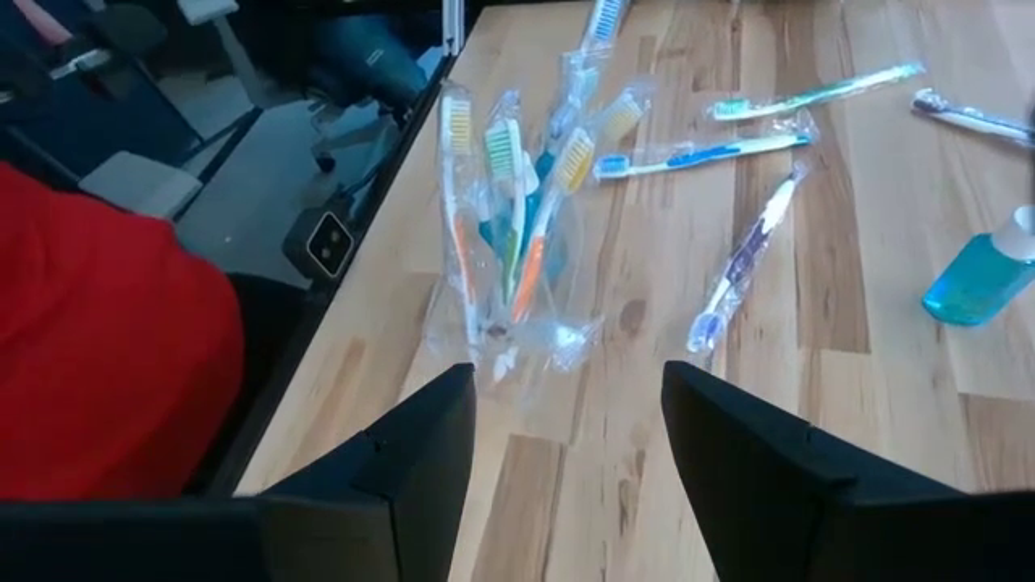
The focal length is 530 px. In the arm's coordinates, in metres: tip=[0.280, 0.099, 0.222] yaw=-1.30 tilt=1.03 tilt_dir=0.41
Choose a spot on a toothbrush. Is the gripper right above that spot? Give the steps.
Toothbrush: pixel (735, 110)
Spot straight below the gripper: (635, 571)
Gap right in the image ≈ 0.131 m
Gap up in the image ≈ 0.362 m
Image right, in the arm's axes = (cos(yaw), sin(yaw)) = (cos(-1.30), sin(-1.30)) = (0.267, -0.964)
Image up, in the arm's axes = (-sin(yaw), cos(yaw)) = (0.964, 0.267)
Move = gap right × image right + gap up × image up = 0.131 × (0.267, -0.964) + 0.362 × (0.964, 0.267) = (0.384, -0.030) m
Goal = tip + move = (0.280, 0.099) + (0.384, -0.030) = (0.664, 0.069) m
Length of the move = √(0.384² + (-0.030)²) = 0.385 m
Lined up (within 0.02 m)? 0.385 ≥ 0.02, so no
